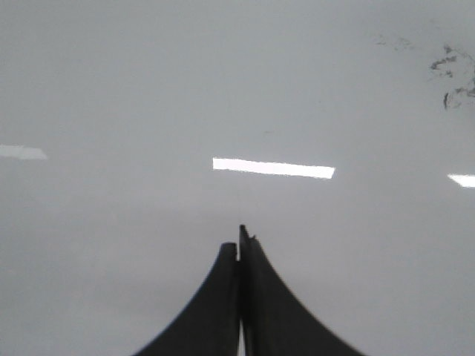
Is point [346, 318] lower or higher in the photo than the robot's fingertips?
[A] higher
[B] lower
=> [B] lower
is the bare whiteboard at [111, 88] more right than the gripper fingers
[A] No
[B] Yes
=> [A] No
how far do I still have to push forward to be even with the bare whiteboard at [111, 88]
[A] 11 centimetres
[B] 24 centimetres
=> [B] 24 centimetres
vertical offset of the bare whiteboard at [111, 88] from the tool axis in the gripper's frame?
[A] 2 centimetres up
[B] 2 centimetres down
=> [A] 2 centimetres up
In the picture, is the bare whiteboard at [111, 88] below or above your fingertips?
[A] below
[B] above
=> [B] above
